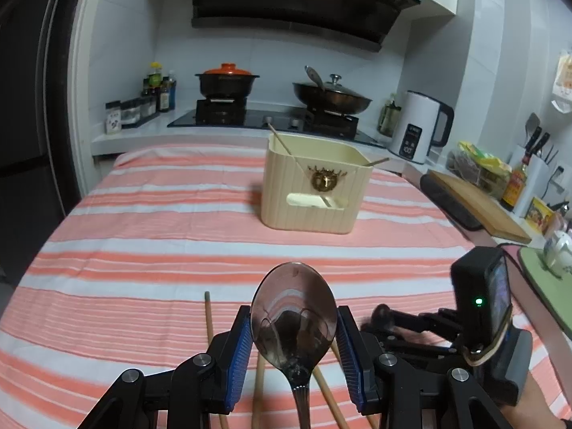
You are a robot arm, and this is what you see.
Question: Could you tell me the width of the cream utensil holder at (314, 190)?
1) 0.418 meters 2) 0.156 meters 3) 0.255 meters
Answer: 2) 0.156 meters

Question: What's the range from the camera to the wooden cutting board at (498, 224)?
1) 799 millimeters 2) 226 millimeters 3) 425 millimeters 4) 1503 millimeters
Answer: 3) 425 millimeters

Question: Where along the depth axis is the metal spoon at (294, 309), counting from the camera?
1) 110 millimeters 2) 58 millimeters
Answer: 1) 110 millimeters

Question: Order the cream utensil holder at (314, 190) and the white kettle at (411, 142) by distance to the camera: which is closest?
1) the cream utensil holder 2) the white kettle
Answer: 1) the cream utensil holder

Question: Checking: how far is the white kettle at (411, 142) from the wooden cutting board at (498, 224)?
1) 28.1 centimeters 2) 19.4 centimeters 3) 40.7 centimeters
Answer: 3) 40.7 centimeters

